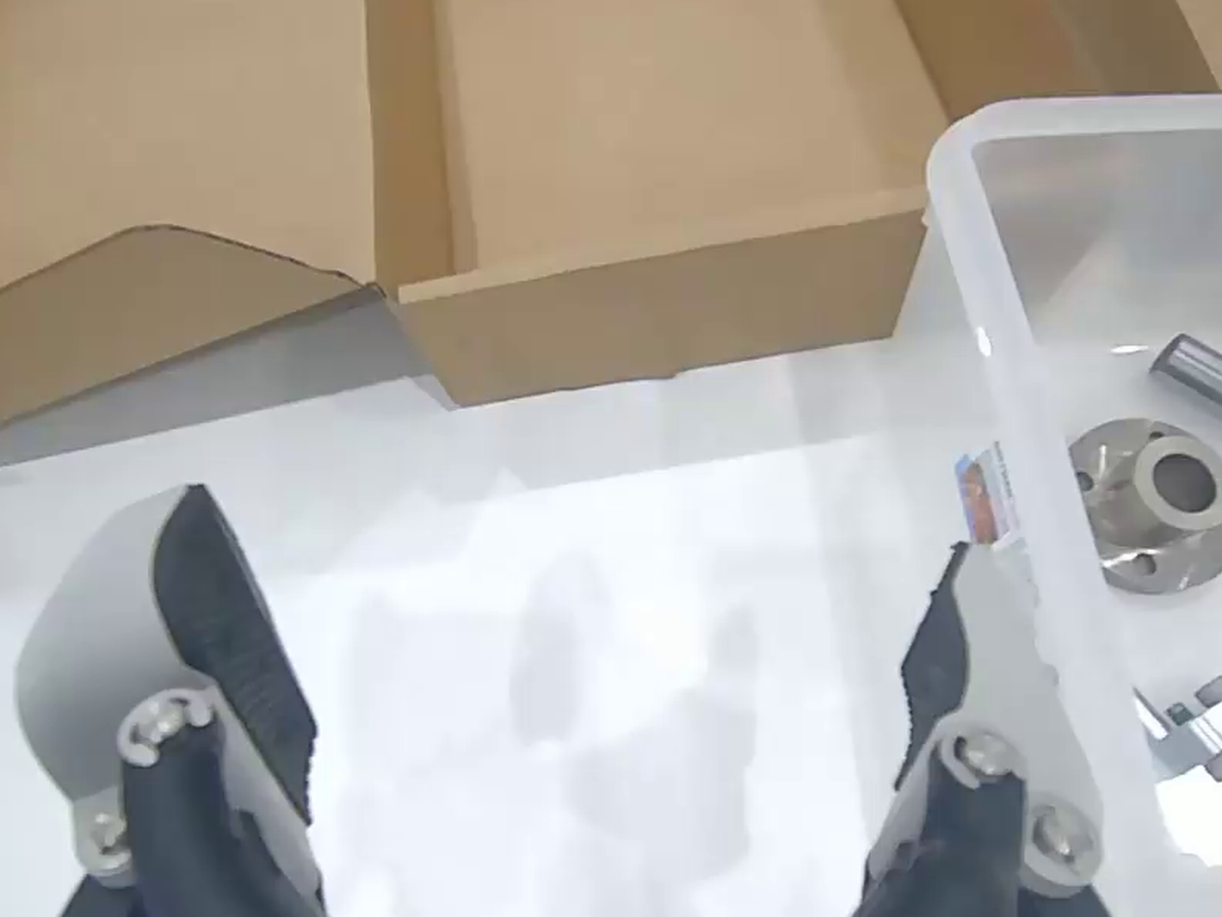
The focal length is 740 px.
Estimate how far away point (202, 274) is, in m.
0.181
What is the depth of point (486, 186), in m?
0.285
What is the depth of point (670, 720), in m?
0.219
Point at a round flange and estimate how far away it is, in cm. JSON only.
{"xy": [1162, 500], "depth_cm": 21.0}
